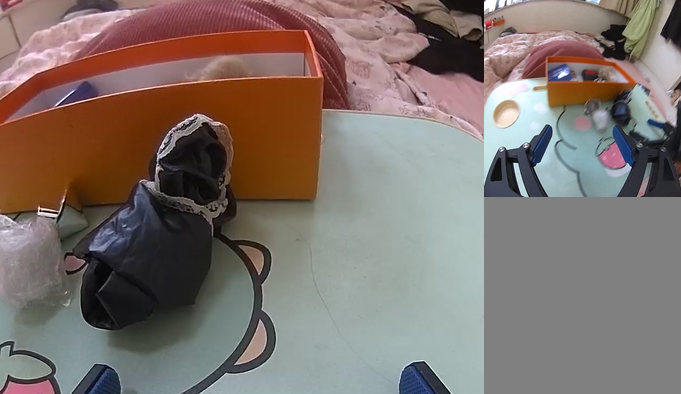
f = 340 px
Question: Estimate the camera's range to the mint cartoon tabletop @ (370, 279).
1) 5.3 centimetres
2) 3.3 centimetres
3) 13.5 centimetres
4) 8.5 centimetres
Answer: 3

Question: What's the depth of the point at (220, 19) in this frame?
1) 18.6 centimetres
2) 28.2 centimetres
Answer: 2

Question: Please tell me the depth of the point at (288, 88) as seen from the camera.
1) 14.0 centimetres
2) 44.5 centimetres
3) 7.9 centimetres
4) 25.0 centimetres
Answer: 1

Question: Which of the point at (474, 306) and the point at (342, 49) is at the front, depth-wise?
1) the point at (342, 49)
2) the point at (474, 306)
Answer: 2

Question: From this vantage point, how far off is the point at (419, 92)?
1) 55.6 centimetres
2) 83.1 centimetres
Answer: 1

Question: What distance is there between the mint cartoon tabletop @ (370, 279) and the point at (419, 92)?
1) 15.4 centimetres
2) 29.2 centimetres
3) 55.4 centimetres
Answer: 3

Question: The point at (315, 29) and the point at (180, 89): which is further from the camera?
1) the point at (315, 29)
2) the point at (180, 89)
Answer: 1

